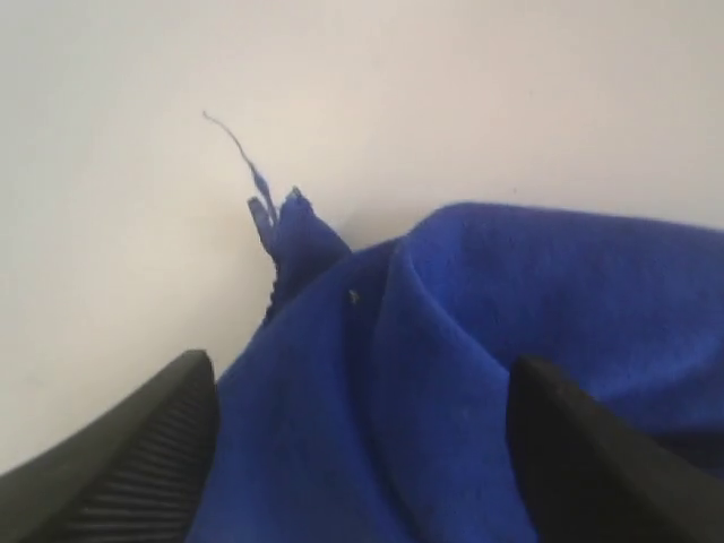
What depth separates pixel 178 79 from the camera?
241 mm

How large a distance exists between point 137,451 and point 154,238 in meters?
0.160

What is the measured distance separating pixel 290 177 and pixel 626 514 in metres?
0.177

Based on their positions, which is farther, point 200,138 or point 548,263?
point 200,138

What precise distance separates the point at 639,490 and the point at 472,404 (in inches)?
3.10

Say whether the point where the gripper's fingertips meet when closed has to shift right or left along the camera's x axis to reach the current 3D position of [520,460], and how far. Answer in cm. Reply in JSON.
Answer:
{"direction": "right", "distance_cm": 3.2}

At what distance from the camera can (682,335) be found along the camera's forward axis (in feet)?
0.560

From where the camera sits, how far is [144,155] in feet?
0.779

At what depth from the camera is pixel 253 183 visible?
227 millimetres

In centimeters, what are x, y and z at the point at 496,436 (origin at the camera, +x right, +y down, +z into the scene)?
(3.5, 4.9, 14.6)

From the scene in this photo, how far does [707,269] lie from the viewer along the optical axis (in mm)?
177

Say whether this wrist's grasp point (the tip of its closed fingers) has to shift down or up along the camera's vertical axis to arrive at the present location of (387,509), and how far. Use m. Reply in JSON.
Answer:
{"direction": "down", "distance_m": 0.041}

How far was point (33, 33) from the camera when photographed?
258 millimetres

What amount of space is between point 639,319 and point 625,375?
1.8cm

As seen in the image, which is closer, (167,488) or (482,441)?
(167,488)

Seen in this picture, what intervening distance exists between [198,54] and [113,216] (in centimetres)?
7.8

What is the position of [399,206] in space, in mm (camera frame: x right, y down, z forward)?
(15, -16, 216)

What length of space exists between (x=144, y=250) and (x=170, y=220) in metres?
0.016

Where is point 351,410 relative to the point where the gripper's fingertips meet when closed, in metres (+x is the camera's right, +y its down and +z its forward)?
(-0.002, 0.016, 0.044)

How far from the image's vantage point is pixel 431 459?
0.150m

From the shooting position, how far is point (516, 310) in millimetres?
178

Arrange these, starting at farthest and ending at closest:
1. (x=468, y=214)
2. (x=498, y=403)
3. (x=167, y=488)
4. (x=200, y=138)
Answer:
1. (x=200, y=138)
2. (x=468, y=214)
3. (x=498, y=403)
4. (x=167, y=488)

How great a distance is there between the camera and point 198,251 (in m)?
0.226

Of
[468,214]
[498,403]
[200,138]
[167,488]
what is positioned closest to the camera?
[167,488]

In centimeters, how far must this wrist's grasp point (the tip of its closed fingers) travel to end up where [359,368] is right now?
5.1

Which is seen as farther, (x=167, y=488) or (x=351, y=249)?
(x=351, y=249)

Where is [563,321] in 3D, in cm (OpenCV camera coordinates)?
(6.4, 2.4, 17.5)
